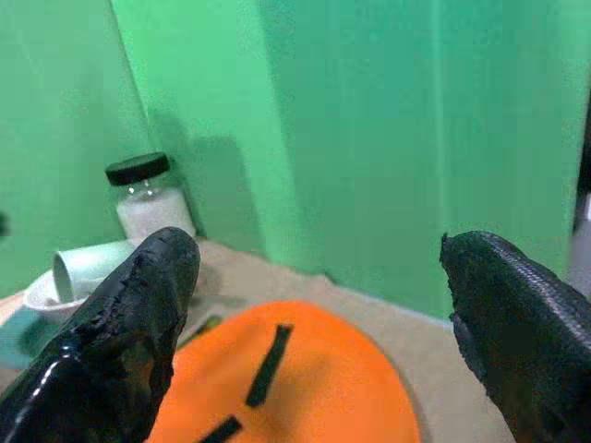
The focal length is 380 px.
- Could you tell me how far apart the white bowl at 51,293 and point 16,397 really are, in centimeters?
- approximately 47.9 cm
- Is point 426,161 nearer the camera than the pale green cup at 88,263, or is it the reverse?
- point 426,161
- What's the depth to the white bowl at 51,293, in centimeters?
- approximately 45.1 cm
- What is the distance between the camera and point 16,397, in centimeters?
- approximately 5.1 cm
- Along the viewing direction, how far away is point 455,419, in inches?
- approximately 10.0 in
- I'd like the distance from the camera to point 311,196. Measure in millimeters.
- approximately 405 mm
